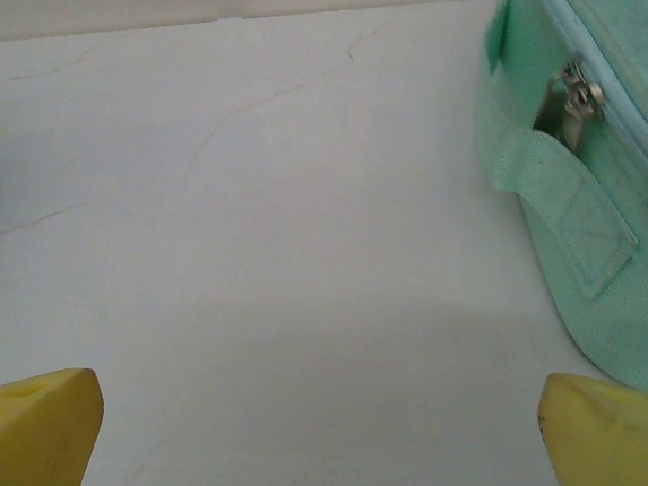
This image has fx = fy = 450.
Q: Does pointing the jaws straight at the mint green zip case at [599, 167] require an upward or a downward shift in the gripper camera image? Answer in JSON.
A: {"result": "up"}
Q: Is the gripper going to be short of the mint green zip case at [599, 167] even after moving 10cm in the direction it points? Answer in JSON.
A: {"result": false}
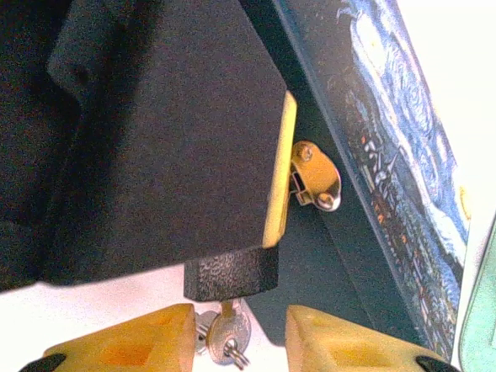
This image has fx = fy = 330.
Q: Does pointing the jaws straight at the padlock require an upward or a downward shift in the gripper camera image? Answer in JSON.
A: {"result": "up"}
